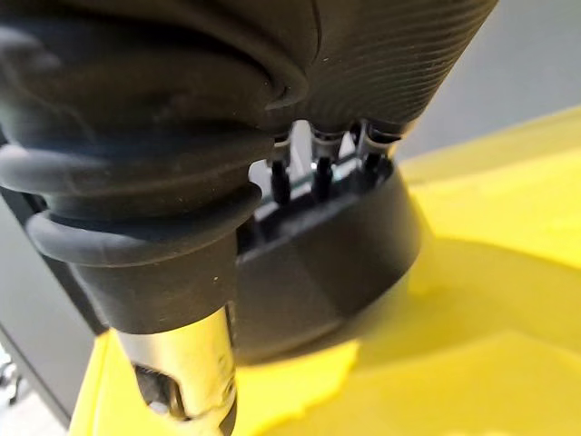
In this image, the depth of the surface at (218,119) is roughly 2 inches.
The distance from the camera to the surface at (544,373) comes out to 4 inches.
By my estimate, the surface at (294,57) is 2 inches from the camera.
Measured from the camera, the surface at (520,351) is 4 inches away.
